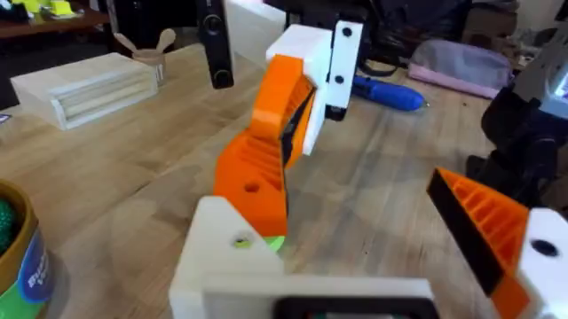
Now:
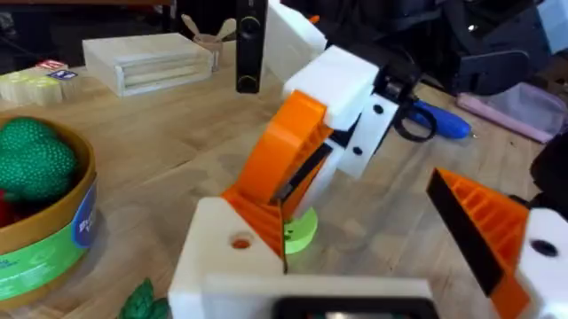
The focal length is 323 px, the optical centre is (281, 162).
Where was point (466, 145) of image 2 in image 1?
[422, 115]
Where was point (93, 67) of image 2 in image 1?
[28, 105]
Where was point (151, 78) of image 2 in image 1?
[94, 105]
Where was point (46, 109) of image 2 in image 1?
out of view
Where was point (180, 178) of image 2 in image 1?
[140, 204]
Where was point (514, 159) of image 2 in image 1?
[468, 120]
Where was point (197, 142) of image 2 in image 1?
[153, 162]
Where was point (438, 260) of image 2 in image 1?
[411, 234]
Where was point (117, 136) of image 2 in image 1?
[66, 172]
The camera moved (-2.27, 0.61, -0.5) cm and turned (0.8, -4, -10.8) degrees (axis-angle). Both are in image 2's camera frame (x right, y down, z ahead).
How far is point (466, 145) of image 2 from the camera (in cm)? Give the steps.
Match in image 1: (422, 115)
Lens distortion: small
Without the rotation = (422, 115) rotated by (-0.8, 4, 10.8) degrees = (456, 148)
Shift in x = 456 - 466 = -10 px
Pixels from centre = 456 - 281 = 175 px
Depth = (focal length * move right - pixels from centre * move ahead) / shift = (323 * (-2.27) - 175 * (-0.5)) / (-10) = (-733.21 - (-87.5)) / (-10) = -645.71 / (-10) = 64.6 cm
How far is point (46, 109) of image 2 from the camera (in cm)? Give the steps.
Match in image 1: out of view, so can't triangulate
Depth ~ 46.2 cm
